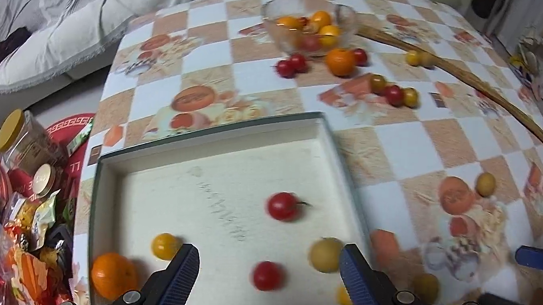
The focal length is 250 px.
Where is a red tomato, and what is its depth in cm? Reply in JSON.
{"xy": [281, 206], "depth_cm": 18.0}
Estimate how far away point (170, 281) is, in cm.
8.2
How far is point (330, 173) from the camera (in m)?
0.210
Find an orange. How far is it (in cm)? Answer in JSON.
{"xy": [341, 61], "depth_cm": 24.7}
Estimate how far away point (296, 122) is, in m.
0.207
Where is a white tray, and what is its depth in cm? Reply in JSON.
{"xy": [222, 150], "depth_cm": 22.0}
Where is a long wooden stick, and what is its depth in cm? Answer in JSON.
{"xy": [464, 75], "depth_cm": 26.9}
